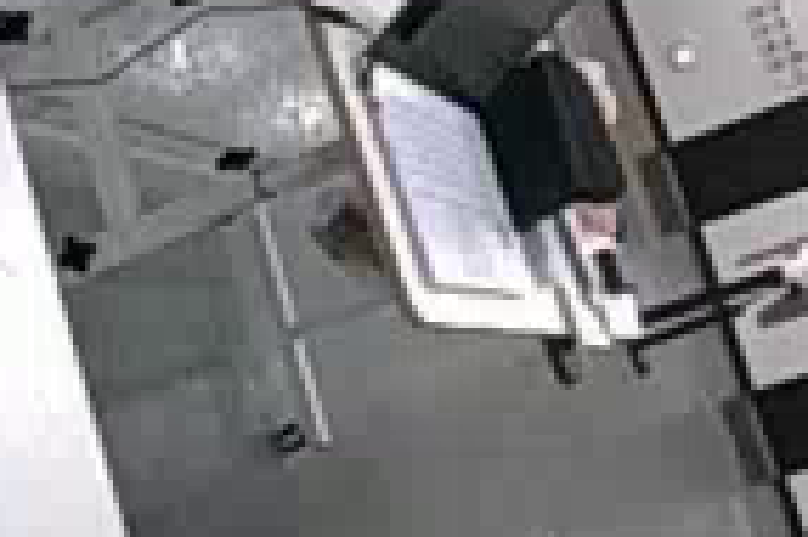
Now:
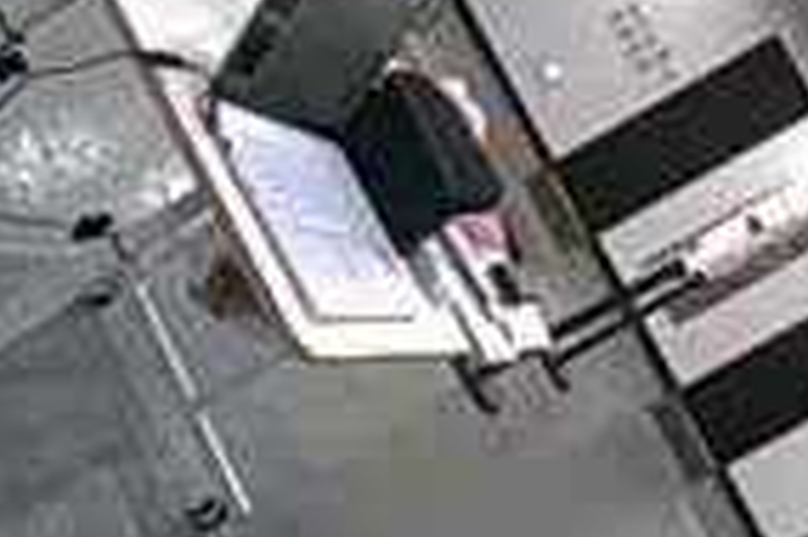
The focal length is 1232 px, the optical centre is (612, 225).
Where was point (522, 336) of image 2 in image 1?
[617, 324]
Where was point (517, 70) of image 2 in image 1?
[649, 49]
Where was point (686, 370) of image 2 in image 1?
[764, 374]
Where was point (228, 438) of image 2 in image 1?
[320, 369]
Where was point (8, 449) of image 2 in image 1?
[118, 347]
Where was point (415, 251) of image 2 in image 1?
[531, 229]
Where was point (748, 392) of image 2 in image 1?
out of view
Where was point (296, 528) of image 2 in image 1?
[370, 469]
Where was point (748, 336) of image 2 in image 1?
out of view
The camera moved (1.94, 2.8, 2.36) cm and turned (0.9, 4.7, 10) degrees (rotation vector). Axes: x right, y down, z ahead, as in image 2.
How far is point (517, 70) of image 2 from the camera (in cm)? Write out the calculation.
Match in image 1: (649, 49)
Lens distortion: small
With the camera's turn undone = (649, 49) rotated by (-0.9, -4.7, -10) degrees = (519, 73)
Shift in y = 73 - 70 = 3 px, too small to triangulate
Depth ≈ 904.6 cm
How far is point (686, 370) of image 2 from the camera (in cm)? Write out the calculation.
Match in image 1: (764, 374)
Lens distortion: small
With the camera's turn undone = (764, 374) rotated by (-0.9, -4.7, -10) degrees = (688, 373)
Shift in y = 373 - 370 = 3 px, too small to triangulate
Depth ≈ 981.8 cm
